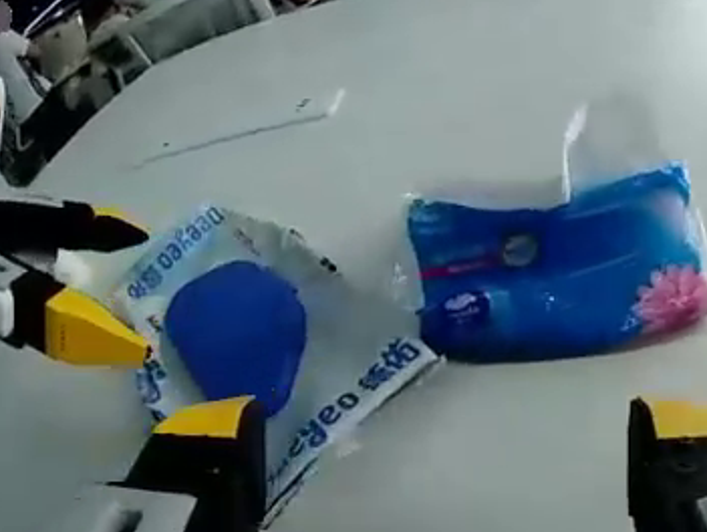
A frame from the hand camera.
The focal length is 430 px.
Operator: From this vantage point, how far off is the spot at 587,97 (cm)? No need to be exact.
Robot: It's 30 cm away.
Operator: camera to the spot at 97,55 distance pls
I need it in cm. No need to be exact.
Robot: 247 cm from the camera.
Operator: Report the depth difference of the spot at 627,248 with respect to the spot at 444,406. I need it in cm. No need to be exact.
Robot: My estimate is -3 cm.
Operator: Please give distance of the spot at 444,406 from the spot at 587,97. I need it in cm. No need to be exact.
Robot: About 28 cm apart.
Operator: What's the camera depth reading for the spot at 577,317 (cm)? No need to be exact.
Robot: I'd estimate 16 cm.
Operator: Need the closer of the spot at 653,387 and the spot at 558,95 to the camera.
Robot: Closer: the spot at 653,387
